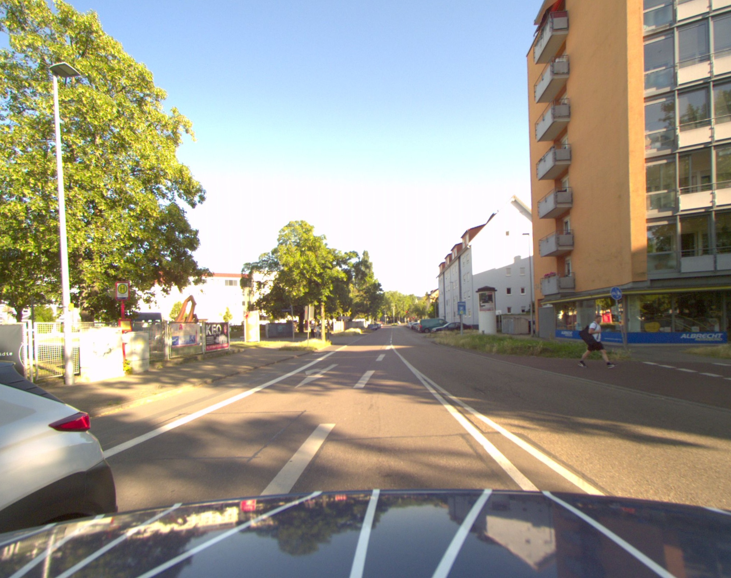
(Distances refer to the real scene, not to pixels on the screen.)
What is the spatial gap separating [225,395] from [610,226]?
19.9 metres

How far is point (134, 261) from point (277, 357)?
7.78 meters

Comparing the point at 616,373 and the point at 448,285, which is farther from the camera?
the point at 448,285

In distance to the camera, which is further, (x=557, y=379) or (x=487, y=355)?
(x=487, y=355)

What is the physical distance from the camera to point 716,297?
48.5ft

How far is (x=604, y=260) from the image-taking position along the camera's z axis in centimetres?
1797

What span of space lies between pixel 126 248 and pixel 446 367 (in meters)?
13.0

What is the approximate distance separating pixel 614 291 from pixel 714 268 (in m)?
3.90

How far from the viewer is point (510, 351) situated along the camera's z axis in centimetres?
1465

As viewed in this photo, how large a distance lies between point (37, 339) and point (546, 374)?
46.9 ft

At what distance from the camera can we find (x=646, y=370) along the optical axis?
10.0 metres

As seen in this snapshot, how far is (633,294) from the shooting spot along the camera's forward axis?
1486 centimetres

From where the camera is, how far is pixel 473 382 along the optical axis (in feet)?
29.4

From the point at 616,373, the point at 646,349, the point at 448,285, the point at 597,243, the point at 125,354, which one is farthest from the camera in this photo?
the point at 448,285

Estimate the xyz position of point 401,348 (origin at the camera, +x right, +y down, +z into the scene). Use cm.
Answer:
(233, 388, 2084)

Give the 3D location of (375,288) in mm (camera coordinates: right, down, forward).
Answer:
(1996, 147, 66237)

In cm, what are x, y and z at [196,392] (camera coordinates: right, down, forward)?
(-475, 293, 919)

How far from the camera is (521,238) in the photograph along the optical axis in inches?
1856

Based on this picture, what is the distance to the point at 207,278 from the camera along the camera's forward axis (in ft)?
51.2

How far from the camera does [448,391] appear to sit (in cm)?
771

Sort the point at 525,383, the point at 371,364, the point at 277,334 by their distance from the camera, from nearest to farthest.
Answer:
the point at 525,383
the point at 371,364
the point at 277,334

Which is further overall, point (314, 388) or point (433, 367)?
point (433, 367)

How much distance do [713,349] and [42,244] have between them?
2585cm
